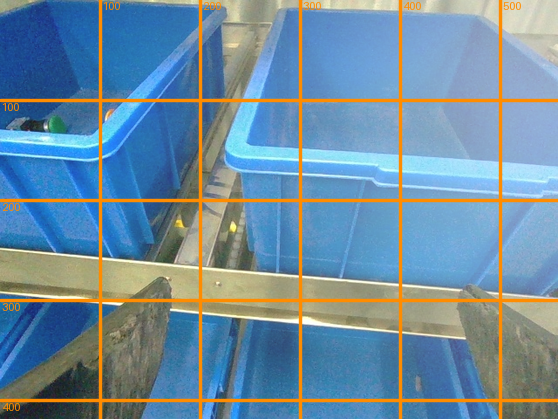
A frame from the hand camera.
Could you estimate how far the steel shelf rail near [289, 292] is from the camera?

That's 35.0 cm.

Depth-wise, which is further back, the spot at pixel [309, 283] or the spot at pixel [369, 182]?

The spot at pixel [309, 283] is the farther one.

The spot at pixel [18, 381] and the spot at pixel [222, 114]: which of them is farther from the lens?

I think the spot at pixel [222, 114].

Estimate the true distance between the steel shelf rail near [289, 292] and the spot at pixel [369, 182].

Around 14.4 cm, point to point.

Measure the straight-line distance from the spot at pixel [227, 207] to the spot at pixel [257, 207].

Approximately 15.2 cm.

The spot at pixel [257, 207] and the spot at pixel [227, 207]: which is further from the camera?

Farther: the spot at pixel [227, 207]

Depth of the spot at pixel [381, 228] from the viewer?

About 31.5 cm.

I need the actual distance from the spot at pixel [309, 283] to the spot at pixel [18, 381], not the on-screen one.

Around 28.9 cm, point to point.

